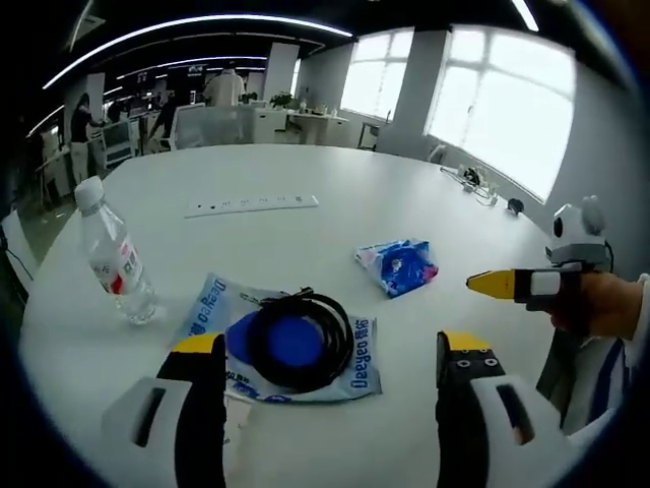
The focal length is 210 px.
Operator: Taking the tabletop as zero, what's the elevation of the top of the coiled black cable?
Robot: 0.024m
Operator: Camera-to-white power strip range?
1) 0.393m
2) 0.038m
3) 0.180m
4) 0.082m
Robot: 1
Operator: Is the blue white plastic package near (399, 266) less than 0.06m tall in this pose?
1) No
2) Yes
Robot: 2
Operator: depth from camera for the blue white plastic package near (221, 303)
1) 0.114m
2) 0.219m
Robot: 2
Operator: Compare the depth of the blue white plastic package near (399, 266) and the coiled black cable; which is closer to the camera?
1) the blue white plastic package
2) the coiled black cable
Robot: 2
